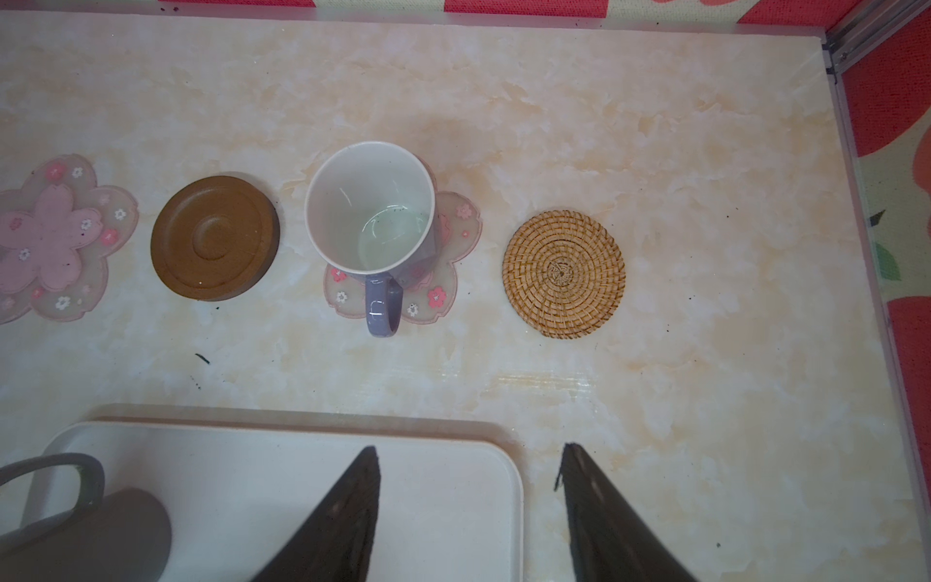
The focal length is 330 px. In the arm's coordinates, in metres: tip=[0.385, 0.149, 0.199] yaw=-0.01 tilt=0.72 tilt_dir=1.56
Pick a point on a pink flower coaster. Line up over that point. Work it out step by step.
Pink flower coaster: pixel (457, 236)
Going straight down, the gripper lands at: (468, 406)
Offset right in the image ~ -0.012 m
Offset up in the image ~ 0.141 m
Image right, in the arm's axes = (cos(yaw), sin(yaw)) = (cos(-0.01), sin(-0.01)) = (1.000, -0.010)
Image up, in the arm's axes = (-sin(yaw), cos(yaw)) = (0.010, 1.000)
Move = offset right * image right + offset up * image up = -0.012 * (1.000, -0.010) + 0.141 * (0.010, 1.000) = (-0.011, 0.141) m
Target = tip + move = (0.385, 0.149) + (-0.011, 0.141) = (0.374, 0.290) m
Length of the move = sqrt((-0.011)**2 + 0.141**2) = 0.141 m
Lined up to begin with (within 0.02 m)? 0.141 >= 0.02, so no
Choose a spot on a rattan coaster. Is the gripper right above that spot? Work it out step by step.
Rattan coaster: pixel (563, 272)
Going straight down, the gripper lands at: (468, 406)
Offset right in the image ~ 0.084 m
Offset up in the image ~ 0.108 m
Image right, in the arm's axes = (cos(yaw), sin(yaw)) = (cos(-0.01), sin(-0.01)) = (1.000, -0.010)
Image up, in the arm's axes = (-sin(yaw), cos(yaw)) = (0.010, 1.000)
Move = offset right * image right + offset up * image up = 0.084 * (1.000, -0.010) + 0.108 * (0.010, 1.000) = (0.085, 0.107) m
Target = tip + move = (0.385, 0.149) + (0.085, 0.107) = (0.470, 0.256) m
Length of the move = sqrt(0.085**2 + 0.107**2) = 0.137 m
Lined up (within 0.02 m)? 0.137 >= 0.02, so no
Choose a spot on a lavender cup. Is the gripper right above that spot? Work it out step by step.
Lavender cup: pixel (369, 212)
Going straight down, the gripper lands at: (468, 406)
Offset right in the image ~ -0.091 m
Offset up in the image ~ 0.156 m
Image right, in the arm's axes = (cos(yaw), sin(yaw)) = (cos(-0.01), sin(-0.01)) = (1.000, -0.010)
Image up, in the arm's axes = (-sin(yaw), cos(yaw)) = (0.010, 1.000)
Move = offset right * image right + offset up * image up = -0.091 * (1.000, -0.010) + 0.156 * (0.010, 1.000) = (-0.089, 0.157) m
Target = tip + move = (0.385, 0.149) + (-0.089, 0.157) = (0.296, 0.306) m
Length of the move = sqrt((-0.089)**2 + 0.157**2) = 0.180 m
Lined up (within 0.02 m)? 0.180 >= 0.02, so no
